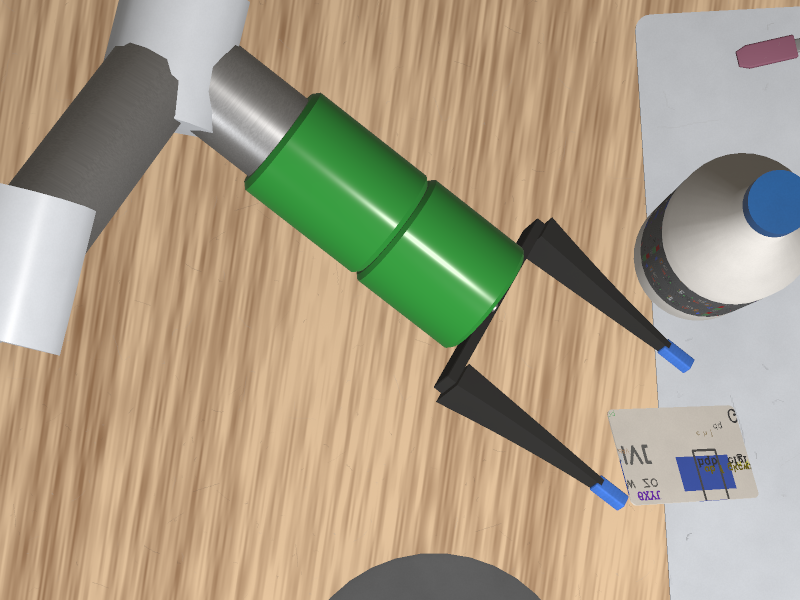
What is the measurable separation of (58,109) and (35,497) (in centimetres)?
23.2

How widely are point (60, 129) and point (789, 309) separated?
474 mm

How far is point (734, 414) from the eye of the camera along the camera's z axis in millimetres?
1272

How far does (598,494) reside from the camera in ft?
3.956

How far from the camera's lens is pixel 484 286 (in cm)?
118.8

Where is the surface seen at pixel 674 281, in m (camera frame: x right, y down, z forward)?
(0.148, -0.010, 1.245)

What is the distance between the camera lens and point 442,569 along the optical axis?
4.434 ft

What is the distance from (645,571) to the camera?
1.367 meters

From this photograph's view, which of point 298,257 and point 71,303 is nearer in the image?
point 71,303

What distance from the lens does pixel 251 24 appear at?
138.9 cm

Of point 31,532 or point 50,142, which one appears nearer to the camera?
point 50,142

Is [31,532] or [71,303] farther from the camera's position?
[31,532]

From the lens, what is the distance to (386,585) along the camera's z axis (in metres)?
1.352

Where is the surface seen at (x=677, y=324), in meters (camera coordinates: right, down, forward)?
(0.165, 0.015, 1.374)

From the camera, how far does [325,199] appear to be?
1.178m

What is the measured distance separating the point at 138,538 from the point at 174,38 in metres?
0.345

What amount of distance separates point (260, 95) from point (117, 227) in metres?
0.234
